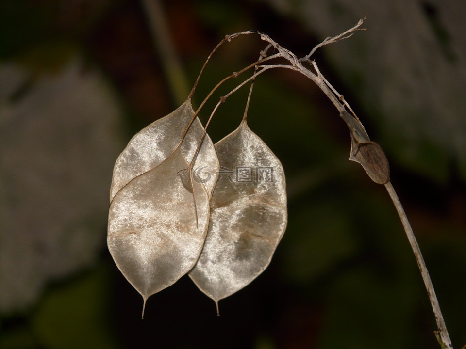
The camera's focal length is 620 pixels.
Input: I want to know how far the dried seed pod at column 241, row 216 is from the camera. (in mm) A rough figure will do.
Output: approx. 188 mm
